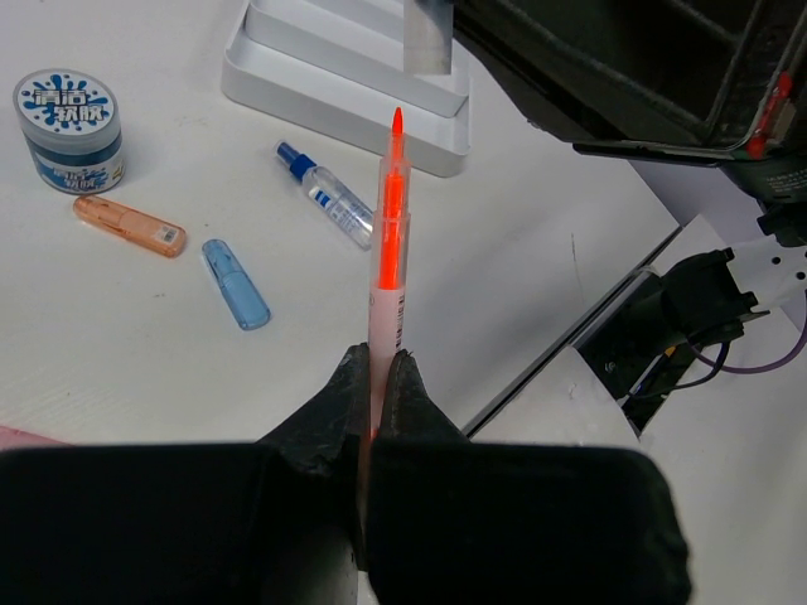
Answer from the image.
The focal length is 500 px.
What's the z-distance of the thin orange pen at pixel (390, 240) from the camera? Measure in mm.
123 millimeters

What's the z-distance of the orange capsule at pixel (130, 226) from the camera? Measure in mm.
392 millimeters

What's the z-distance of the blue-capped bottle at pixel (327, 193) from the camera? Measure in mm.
469 millimeters

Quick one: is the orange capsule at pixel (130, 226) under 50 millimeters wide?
yes

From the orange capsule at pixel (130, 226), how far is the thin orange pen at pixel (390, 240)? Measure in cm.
34.7 centimeters

